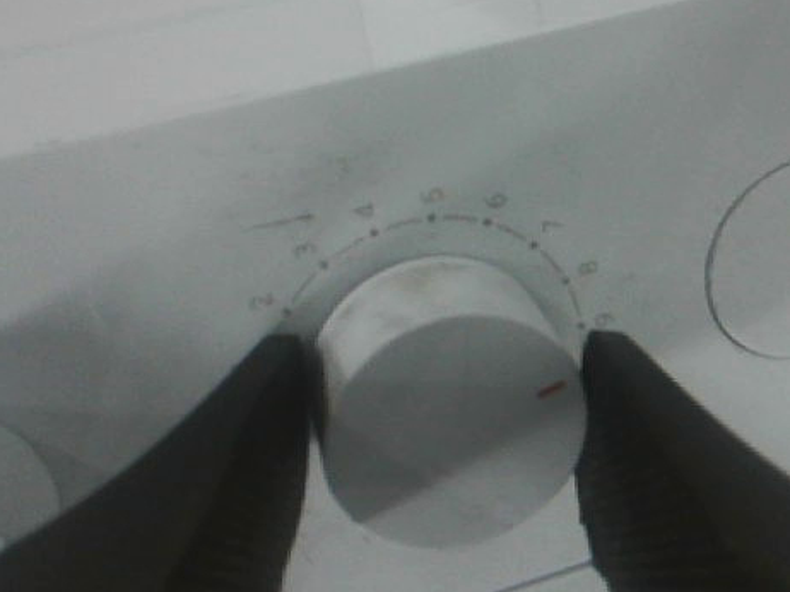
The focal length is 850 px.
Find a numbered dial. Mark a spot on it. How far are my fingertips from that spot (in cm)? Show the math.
Where the fingertips would meet: pixel (433, 398), depth: about 12.0 cm
Numbered dial: pixel (448, 397), depth: about 10.9 cm
Forward = object depth - fingertip depth = 10.9 - 12.0 = -1.1 cm
Right of the fingertips: about 0.2 cm
Down from the fingertips: about -0.3 cm
Straight-line distance = sqrt(forward^2 + right^2 + down^2) = sqrt((-1.1)^2 + 0.2^2 + (-0.3)^2) = 1.2 cm
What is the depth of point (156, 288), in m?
0.115
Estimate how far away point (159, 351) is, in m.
0.118
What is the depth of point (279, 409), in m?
0.103
